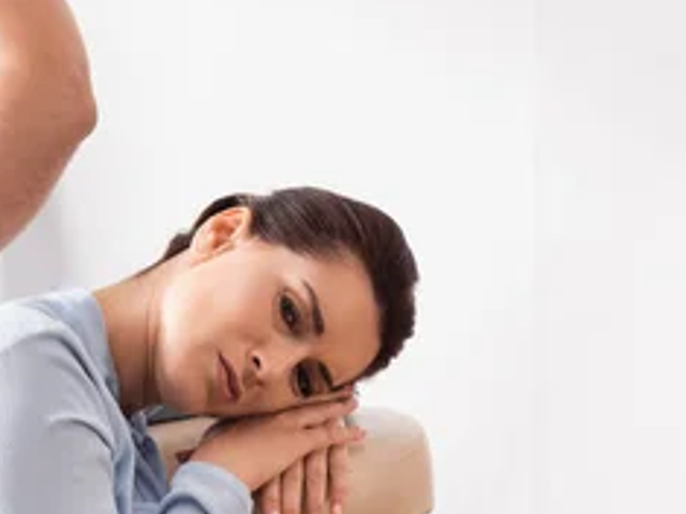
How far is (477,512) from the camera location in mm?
3845

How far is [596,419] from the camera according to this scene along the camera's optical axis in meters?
3.77

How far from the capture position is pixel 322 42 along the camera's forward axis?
12.7 feet

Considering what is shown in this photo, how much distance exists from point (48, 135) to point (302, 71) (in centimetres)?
222

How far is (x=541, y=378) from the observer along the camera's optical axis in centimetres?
379

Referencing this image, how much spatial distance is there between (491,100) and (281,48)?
38 cm

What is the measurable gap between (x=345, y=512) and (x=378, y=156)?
2.24m

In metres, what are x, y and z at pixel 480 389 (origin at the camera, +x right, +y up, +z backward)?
(0.23, -0.22, -3.83)

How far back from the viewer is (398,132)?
12.6ft

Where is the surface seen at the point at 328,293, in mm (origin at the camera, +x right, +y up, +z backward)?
(-10, -24, -1521)

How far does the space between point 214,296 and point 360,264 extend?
101mm

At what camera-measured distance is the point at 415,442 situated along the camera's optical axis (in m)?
1.74

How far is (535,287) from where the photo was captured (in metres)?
3.78

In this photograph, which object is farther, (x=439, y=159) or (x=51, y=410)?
(x=439, y=159)

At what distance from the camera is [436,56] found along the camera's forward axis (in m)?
3.81

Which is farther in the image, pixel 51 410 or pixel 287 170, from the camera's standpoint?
pixel 287 170

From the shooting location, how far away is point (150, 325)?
154 cm

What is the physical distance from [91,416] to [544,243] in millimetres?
2413

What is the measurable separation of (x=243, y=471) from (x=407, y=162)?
2353 mm

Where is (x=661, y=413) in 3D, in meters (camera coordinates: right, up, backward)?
(0.51, -0.25, -3.74)

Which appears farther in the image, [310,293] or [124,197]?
[124,197]
